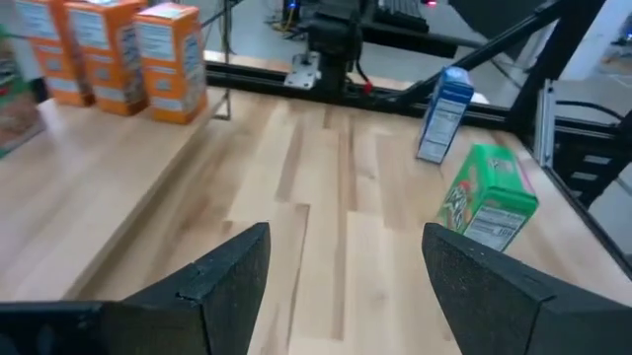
Which way should the orange cereal box located at (66, 82) slide to get farther from the centre of the photo, left or right? -> Left.
If I poke the orange cereal box located at (66, 82) on its left side, will it slide toward the centre of the photo? -> Yes.
